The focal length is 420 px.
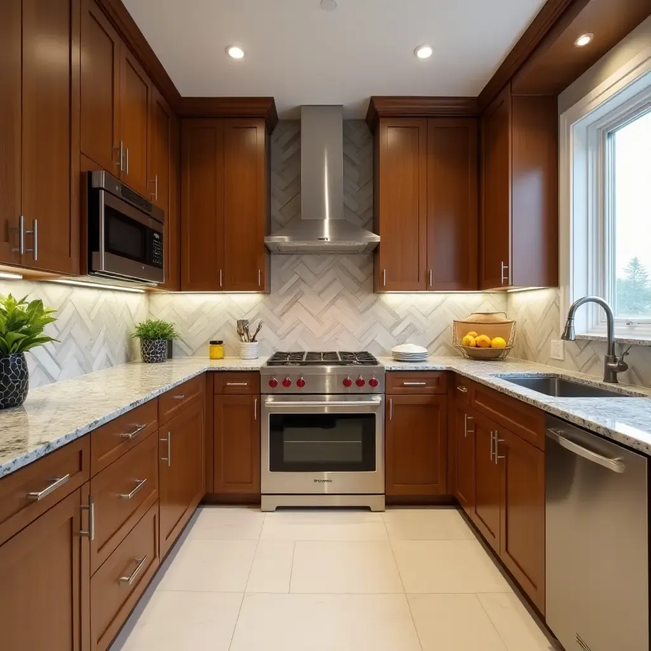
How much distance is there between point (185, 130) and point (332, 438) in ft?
7.87

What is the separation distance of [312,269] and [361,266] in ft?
1.30

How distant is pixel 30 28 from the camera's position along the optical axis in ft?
4.75

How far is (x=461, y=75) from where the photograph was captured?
8.86 feet

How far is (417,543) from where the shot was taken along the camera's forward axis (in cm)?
233

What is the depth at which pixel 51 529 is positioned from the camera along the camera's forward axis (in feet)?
3.63

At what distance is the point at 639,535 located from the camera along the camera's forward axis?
3.64ft

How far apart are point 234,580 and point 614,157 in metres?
2.94

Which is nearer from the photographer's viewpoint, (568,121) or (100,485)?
(100,485)

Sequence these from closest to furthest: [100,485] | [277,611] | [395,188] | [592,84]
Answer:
[100,485]
[277,611]
[592,84]
[395,188]

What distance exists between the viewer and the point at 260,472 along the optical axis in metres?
2.73

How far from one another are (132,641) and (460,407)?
1.99 m

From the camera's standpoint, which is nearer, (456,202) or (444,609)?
(444,609)

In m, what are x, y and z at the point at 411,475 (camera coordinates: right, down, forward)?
(0.57, 0.98, 2.77)

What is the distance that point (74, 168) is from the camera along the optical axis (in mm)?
1722

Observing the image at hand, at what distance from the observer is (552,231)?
2.60 meters

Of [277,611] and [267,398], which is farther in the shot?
[267,398]

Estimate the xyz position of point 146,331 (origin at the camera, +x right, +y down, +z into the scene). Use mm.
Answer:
(-1230, 42, 2895)

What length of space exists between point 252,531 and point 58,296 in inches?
66.1

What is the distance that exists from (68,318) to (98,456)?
1206 millimetres

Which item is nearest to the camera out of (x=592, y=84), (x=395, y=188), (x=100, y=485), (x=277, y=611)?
(x=100, y=485)

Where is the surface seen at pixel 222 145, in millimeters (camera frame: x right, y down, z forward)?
(-744, -1297, 3031)

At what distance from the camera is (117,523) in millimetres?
1499
